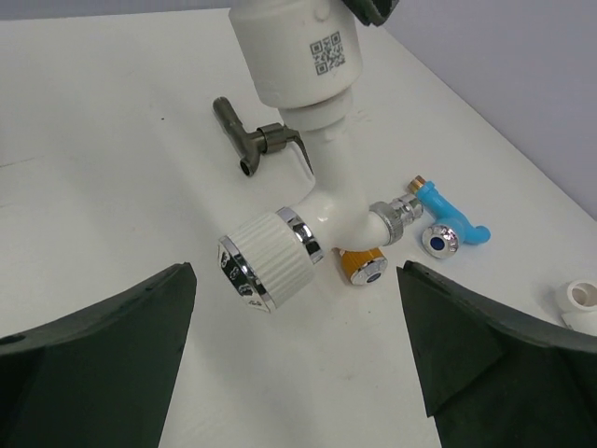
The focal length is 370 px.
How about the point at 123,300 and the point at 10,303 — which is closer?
the point at 123,300

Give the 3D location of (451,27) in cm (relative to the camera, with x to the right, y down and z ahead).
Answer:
(24.6, -32.7, 58.6)

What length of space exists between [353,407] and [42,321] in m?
0.239

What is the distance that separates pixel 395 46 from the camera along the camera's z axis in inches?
25.42

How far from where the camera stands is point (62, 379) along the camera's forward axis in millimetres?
68

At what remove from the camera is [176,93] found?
0.417m

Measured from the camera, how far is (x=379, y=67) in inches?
23.01

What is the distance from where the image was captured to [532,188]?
1.724 feet

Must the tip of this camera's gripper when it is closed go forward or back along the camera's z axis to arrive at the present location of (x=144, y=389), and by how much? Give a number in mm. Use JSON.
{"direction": "back", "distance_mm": 47}

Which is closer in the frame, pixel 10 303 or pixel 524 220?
pixel 10 303

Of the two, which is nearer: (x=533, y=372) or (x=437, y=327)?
(x=533, y=372)

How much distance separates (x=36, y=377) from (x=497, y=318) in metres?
0.095

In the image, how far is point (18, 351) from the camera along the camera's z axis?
0.064m

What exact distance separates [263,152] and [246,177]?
3.9cm

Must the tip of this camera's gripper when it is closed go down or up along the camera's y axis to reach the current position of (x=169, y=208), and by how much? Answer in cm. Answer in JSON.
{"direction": "up", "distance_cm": 3.6}

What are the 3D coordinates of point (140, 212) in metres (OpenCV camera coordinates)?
(-0.142, -0.015, 0.323)

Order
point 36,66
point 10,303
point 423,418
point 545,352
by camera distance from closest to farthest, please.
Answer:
point 545,352 → point 10,303 → point 423,418 → point 36,66

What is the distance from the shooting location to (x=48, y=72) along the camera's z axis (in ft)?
1.247

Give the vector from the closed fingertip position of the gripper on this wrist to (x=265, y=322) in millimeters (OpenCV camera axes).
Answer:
(-27, 60, 153)

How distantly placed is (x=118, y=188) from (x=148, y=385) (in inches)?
10.52

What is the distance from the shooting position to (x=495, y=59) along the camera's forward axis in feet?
1.820

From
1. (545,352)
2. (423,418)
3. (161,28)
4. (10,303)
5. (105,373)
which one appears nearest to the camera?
(545,352)

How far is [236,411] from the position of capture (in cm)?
26.1

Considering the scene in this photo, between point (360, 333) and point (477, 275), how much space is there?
168 millimetres

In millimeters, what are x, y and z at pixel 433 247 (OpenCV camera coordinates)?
(141, 20, 383)

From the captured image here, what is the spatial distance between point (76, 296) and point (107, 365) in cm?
22.4

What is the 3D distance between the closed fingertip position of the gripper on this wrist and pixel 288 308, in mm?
174
